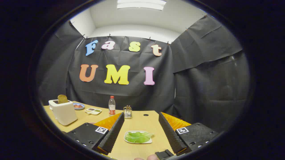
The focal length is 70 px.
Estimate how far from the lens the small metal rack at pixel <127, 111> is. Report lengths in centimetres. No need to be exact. 57 centimetres, roughly.
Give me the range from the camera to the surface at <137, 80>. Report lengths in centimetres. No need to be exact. 102 centimetres, roughly.
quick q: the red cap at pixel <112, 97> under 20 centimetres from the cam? No.
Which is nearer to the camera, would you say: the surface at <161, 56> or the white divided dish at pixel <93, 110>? The closer one is the white divided dish at pixel <93, 110>.
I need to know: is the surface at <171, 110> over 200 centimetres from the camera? No.
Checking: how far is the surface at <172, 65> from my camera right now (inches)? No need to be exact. Somewhere near 44 inches.
